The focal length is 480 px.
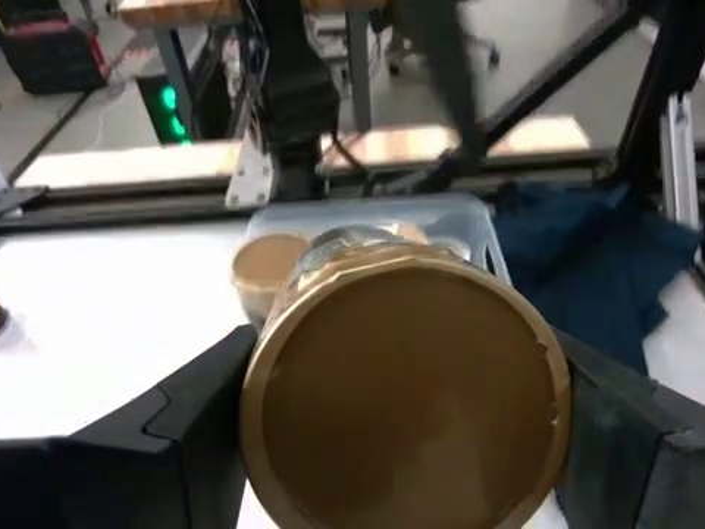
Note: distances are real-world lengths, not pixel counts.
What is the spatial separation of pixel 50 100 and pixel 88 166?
3046 mm

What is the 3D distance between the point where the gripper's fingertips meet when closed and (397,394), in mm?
28

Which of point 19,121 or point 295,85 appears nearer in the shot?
point 295,85

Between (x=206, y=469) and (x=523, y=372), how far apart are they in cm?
5.4

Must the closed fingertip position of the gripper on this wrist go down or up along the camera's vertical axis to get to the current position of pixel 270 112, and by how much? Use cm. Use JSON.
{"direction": "up", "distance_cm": 16.0}

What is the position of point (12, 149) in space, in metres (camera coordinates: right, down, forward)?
(-1.908, -0.646, 2.633)

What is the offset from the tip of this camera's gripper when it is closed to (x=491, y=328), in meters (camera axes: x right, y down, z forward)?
(0.014, -0.009, -0.029)

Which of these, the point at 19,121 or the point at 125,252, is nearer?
the point at 125,252

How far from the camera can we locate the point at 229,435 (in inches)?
3.15

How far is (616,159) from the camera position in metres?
0.498

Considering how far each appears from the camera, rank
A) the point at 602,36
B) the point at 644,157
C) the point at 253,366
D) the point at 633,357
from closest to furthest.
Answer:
the point at 253,366, the point at 633,357, the point at 602,36, the point at 644,157

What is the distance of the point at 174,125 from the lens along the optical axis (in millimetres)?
2096

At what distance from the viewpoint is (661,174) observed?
18.43 inches

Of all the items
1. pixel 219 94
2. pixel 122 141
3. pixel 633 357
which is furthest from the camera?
pixel 122 141

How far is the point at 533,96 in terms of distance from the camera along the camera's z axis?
441mm

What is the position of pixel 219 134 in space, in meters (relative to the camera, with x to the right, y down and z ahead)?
(-0.540, -0.527, 1.928)

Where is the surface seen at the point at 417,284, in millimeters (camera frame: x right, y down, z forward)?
(11, 3, 80)

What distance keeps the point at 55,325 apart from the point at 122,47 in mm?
3838

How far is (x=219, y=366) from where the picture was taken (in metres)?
0.082

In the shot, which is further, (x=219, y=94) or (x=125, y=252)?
(x=219, y=94)

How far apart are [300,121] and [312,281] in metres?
0.394

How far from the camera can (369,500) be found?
0.082 meters

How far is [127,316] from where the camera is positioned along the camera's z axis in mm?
442

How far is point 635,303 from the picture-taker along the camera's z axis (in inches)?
15.36

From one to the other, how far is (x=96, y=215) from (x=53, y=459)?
582 mm

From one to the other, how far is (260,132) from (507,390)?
1.470 feet

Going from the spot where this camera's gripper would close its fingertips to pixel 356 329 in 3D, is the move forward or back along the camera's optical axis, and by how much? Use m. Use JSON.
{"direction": "back", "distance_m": 0.030}
